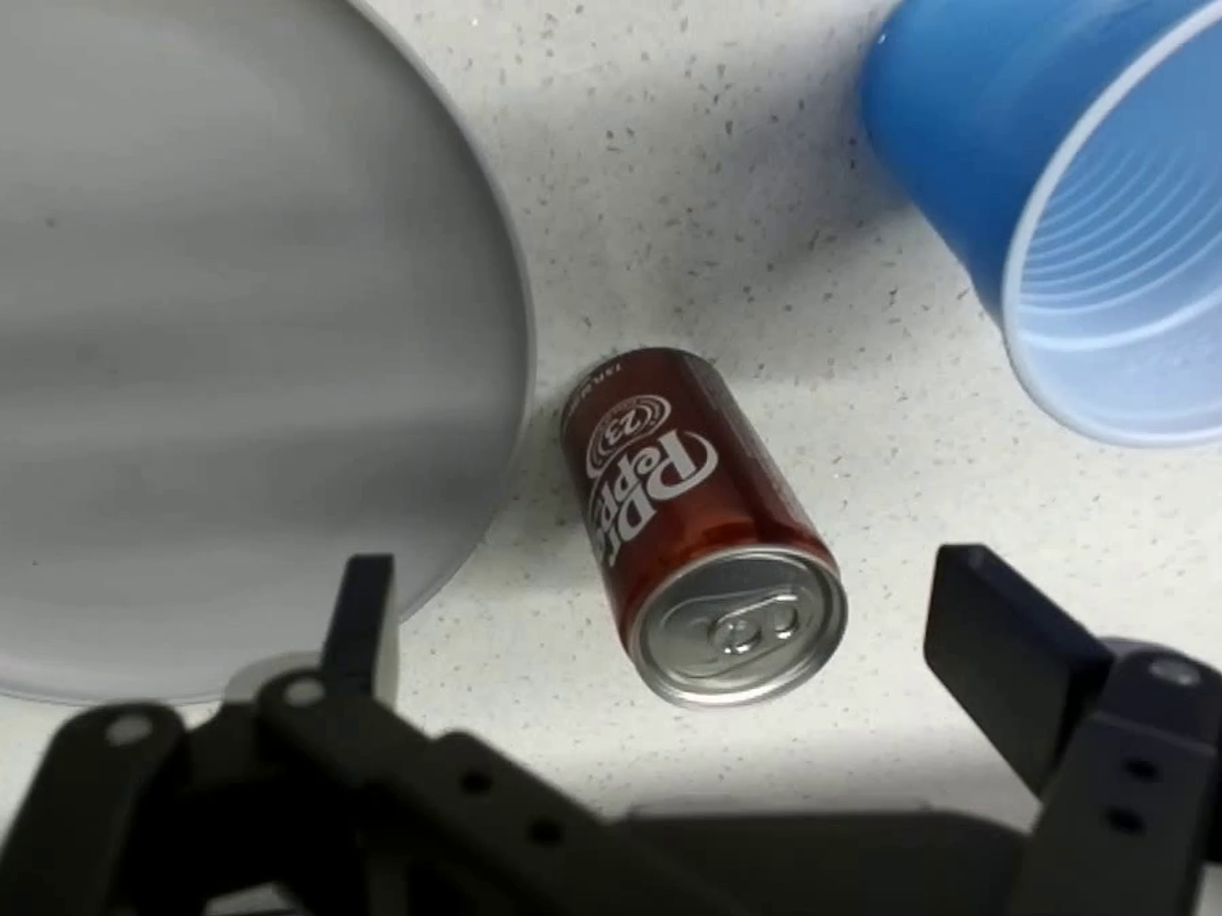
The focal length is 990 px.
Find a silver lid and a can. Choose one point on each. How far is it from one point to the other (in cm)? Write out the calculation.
Silver lid: at (736, 629), depth ≈ 24.5 cm
Can: at (712, 555), depth ≈ 23.4 cm
Offset across the image ≈ 2.1 cm
Depth offset = 24.5 - 23.4 = 1.1 cm
Distance = √(offset across the image² + depth offset²) = √(2.1² + 1.1²) = 2.4 cm
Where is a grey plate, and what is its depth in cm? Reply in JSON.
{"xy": [65, 344], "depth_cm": 29.4}
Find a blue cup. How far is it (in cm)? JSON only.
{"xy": [1195, 226], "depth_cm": 22.5}
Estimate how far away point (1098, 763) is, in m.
0.090
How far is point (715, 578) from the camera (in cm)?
23.7
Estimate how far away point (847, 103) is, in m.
0.277
